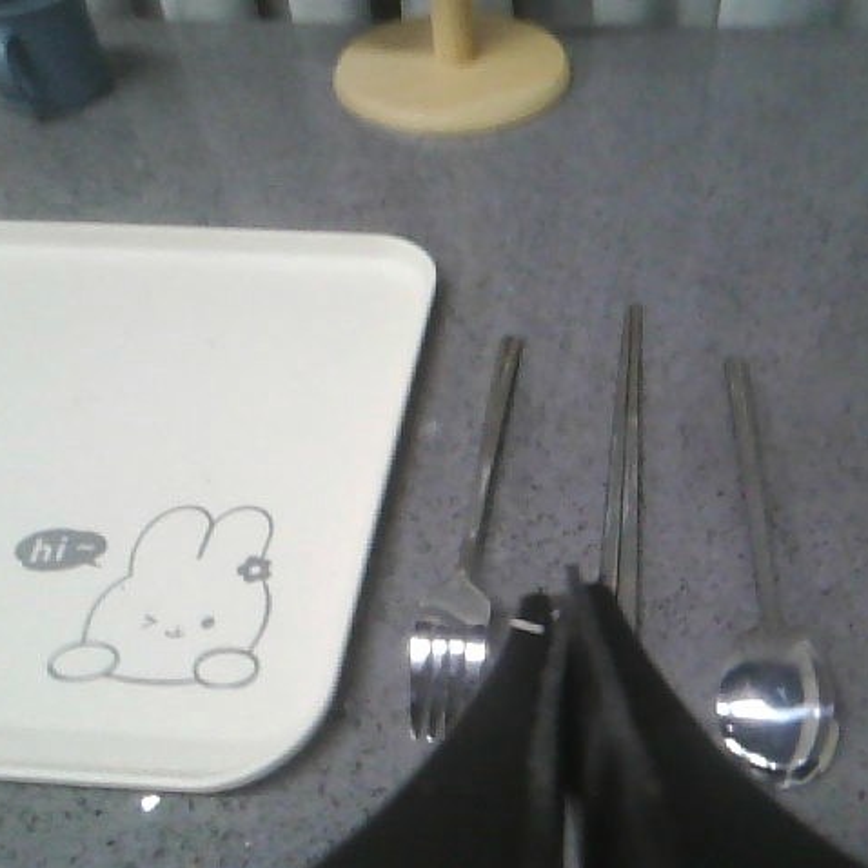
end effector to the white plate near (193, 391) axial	26.1 centimetres
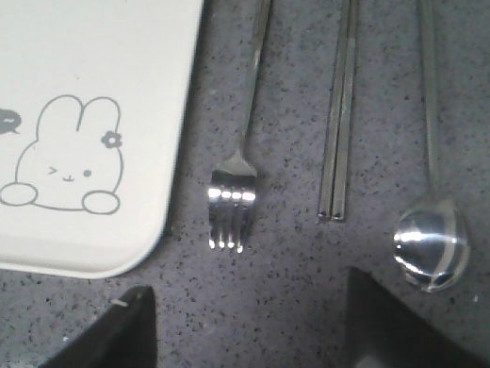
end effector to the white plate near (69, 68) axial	19.4 centimetres
